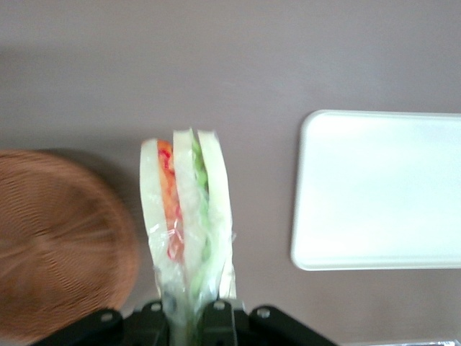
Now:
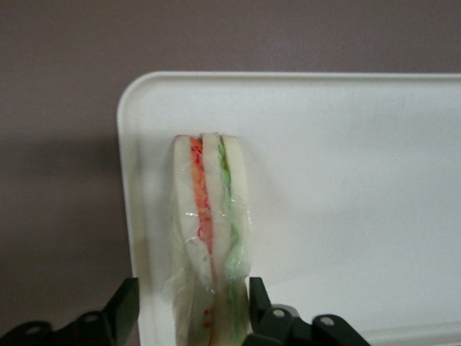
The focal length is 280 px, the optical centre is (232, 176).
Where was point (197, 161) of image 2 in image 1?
moved
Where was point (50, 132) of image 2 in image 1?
[263, 138]
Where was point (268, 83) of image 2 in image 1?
[371, 117]
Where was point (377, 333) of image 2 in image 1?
[416, 259]
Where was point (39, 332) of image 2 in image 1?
on the gripper
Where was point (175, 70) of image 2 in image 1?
[326, 110]
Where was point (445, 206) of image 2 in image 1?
out of view
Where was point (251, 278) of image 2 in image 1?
on the gripper
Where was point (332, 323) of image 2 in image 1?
on the gripper
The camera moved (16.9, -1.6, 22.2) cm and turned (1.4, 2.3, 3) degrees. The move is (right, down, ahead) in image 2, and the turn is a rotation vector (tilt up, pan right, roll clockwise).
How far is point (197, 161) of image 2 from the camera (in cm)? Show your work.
In image 1: it moved, so can't triangulate
Estimated depth ~ 18.7 cm
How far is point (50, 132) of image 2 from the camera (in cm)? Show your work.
In image 1: (263, 138)
Lens distortion: small
Corrected for the turn = (263, 138) rotated by (-1.4, -2.3, -3) degrees = (250, 144)
Disparity in x = 250 - 50 = 200 px
Pixels from centre = 250 - 232 = 18 px
Depth = (focal length * move right - pixels from centre * move ahead) / disparity = (280 * 16.9 - 18 * 22.2) / 200 = (4732 - 399.6) / 200 = 4332.4 / 200 = 21.7 cm
